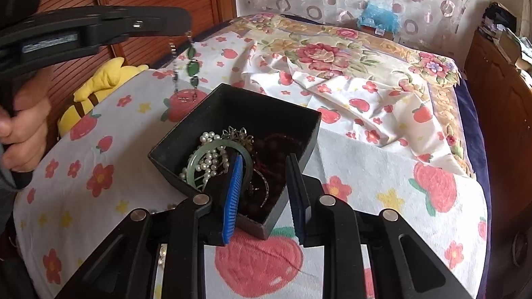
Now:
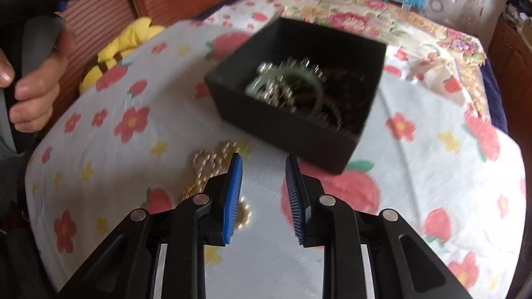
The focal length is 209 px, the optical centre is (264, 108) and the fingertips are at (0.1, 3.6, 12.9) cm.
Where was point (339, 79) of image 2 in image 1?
[274, 147]
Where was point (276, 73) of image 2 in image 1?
[215, 144]
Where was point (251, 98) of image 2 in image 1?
[184, 182]
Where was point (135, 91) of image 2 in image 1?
[103, 147]
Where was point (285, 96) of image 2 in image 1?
[224, 164]
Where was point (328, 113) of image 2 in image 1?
[259, 184]
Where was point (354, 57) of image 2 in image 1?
[293, 123]
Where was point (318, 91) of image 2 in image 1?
[249, 164]
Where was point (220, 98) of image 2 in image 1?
[163, 173]
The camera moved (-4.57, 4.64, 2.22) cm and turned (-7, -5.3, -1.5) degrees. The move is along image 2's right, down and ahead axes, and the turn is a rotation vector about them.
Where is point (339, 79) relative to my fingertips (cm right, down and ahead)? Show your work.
Match in image 1: (274, 147)
Lens distortion: too large to triangulate
Depth by eye ≈ 20.5 cm
Right of the camera ≈ 7.8 cm
Down from the camera ≈ -3.1 cm
From the fingertips = (right, down, depth) - fingertips = (7.8, -3.1, 20.5) - (0.1, 3.6, 12.9) = (7.7, -6.7, 7.6) cm
Would the fingertips close on that exact spot? no
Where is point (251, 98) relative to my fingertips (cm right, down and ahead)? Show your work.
Match in image 1: (184, 182)
Lens distortion: too large to triangulate
Depth by eye ≈ 14.3 cm
Right of the camera = (x - centre x) × depth / focal length = (251 - 264) × 14.3 / 209 = -0.9 cm
Down from the camera = (y - centre y) × depth / focal length = (98 - 108) × 14.3 / 209 = -0.7 cm
From the fingertips = (right, down, depth) - fingertips = (-0.9, -0.7, 14.3) - (0.1, 3.6, 12.9) = (-1.0, -4.3, 1.4) cm
Would the fingertips close on that exact spot? no
